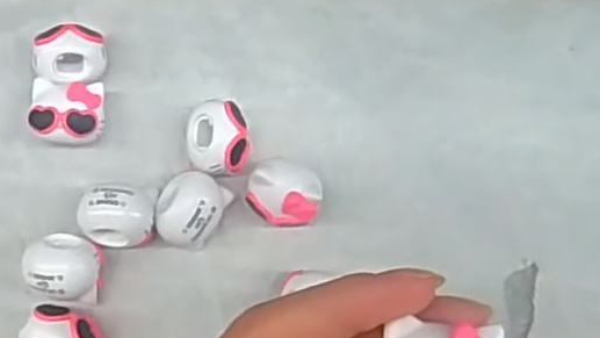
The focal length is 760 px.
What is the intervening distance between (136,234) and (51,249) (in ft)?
0.09

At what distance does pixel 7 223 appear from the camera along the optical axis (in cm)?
25.8

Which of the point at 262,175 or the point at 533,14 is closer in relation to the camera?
the point at 262,175

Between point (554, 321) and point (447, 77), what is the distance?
93 mm

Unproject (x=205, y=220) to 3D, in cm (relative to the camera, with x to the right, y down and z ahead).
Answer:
(-3.1, 1.7, 25.0)

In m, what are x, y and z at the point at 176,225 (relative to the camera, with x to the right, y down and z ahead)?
(-0.041, 0.019, 0.250)

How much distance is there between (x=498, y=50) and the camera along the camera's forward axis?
294mm

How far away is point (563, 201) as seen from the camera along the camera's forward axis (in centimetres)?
28.7

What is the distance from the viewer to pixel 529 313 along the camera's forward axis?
27.6 centimetres

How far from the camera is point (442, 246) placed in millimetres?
272

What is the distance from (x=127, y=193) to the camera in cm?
24.8

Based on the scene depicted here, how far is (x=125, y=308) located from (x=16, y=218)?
0.05 m

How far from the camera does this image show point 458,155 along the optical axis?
0.920ft

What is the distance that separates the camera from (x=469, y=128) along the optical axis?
28.5 centimetres

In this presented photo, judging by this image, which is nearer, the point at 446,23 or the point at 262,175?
the point at 262,175

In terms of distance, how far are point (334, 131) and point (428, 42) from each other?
51 mm

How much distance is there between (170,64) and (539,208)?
0.470 ft

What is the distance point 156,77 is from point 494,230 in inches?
5.21

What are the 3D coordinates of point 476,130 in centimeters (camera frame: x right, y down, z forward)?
(6.3, -1.4, 28.6)

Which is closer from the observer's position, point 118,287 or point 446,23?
point 118,287

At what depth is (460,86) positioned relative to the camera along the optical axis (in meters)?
0.29
